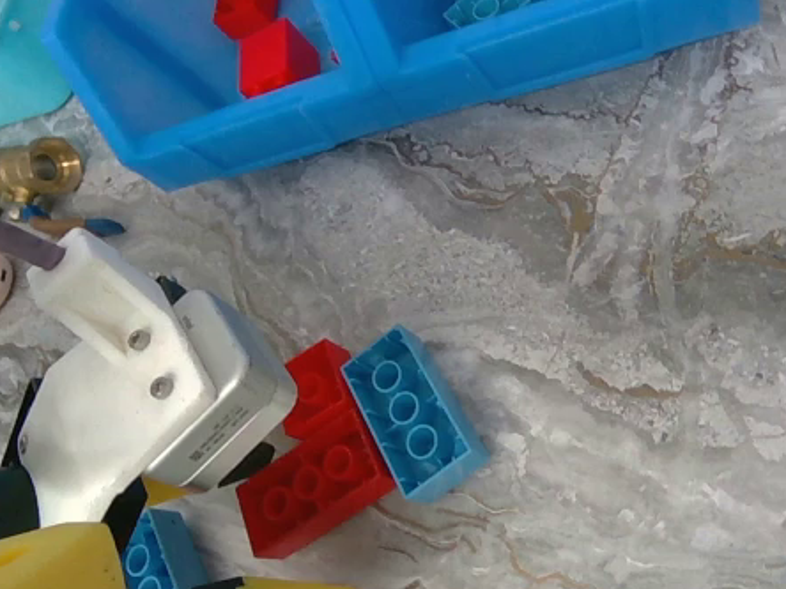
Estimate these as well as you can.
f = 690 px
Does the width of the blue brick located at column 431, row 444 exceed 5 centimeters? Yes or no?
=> No
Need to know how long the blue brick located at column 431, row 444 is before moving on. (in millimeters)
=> I make the blue brick located at column 431, row 444 about 66 millimeters.
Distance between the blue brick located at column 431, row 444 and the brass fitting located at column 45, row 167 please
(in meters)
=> About 0.344 meters apart.
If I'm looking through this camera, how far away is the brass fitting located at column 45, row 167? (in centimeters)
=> Roughly 44.9 centimeters.
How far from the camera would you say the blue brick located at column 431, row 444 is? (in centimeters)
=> Somewhere near 26.9 centimeters.
